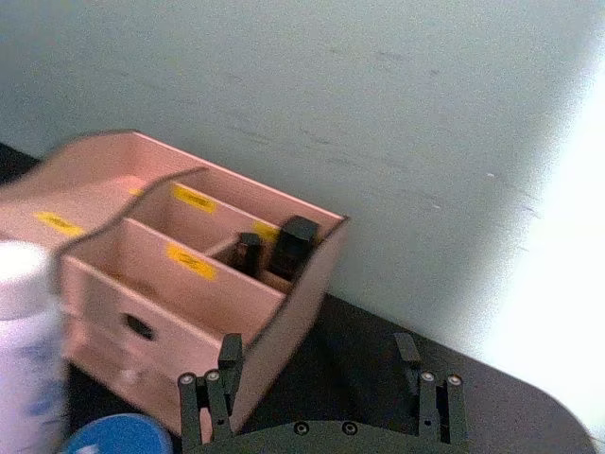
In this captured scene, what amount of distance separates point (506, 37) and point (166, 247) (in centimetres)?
36.0

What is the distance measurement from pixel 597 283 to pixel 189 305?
41.4 cm

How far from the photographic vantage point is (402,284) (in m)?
0.466

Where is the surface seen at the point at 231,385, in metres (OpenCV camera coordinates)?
(-0.026, 0.059, 0.137)

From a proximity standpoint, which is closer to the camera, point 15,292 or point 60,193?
point 15,292

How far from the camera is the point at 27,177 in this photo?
342 mm

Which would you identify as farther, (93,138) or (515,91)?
(93,138)

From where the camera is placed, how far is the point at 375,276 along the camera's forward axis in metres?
0.476

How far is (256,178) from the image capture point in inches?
19.25

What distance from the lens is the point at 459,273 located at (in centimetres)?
43.5

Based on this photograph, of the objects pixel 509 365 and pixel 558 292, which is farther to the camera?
pixel 509 365

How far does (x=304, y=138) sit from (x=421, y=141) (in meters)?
0.134

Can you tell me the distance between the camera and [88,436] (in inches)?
8.00

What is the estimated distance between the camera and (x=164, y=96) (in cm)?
49.8

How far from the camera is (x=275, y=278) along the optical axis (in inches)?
11.91

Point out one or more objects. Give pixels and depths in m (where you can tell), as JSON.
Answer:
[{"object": "blue lid", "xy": [113, 441]}, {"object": "white bottle", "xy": [23, 322], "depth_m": 0.184}, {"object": "tiered storage box", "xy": [124, 254], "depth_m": 0.335}]

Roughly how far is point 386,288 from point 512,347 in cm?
16.4

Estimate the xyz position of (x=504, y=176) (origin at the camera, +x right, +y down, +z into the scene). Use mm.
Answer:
(211, -53, 383)
